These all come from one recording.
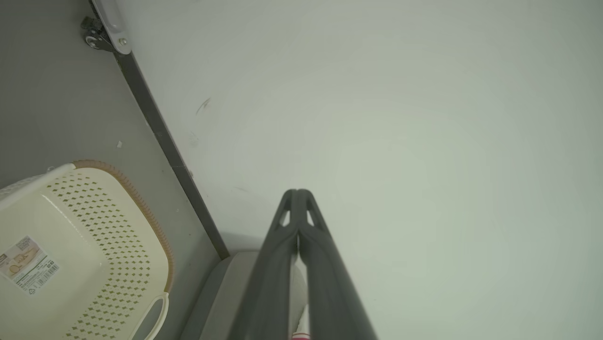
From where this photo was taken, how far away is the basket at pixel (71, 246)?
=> about 38.3 cm
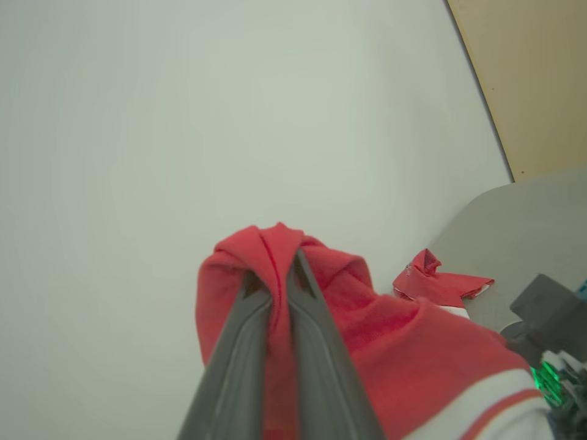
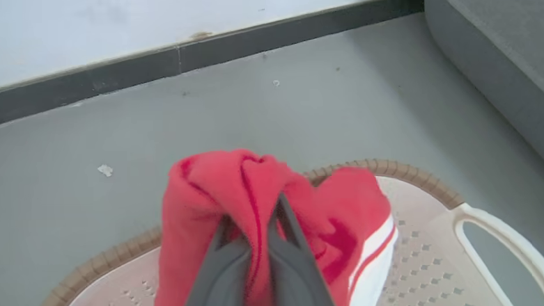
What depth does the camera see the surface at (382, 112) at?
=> about 45.7 cm
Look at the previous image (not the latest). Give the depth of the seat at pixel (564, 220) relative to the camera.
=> about 70.5 cm
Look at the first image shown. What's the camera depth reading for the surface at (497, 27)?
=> about 41.5 cm
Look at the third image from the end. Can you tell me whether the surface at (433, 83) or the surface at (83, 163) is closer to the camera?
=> the surface at (83, 163)
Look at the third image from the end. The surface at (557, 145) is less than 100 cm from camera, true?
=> yes
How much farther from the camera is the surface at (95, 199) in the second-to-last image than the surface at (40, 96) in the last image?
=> 8.6 cm
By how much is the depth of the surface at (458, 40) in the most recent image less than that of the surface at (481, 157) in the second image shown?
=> 95.1 cm
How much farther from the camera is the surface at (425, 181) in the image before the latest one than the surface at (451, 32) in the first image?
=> 64.2 cm
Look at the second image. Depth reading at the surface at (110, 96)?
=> about 50.8 cm
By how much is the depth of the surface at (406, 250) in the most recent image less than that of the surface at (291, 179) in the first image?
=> 38.2 cm
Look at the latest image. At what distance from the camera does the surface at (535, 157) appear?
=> about 45.1 cm
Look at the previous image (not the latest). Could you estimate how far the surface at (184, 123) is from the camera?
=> about 58.1 cm
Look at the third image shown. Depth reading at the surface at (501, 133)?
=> about 46.4 cm
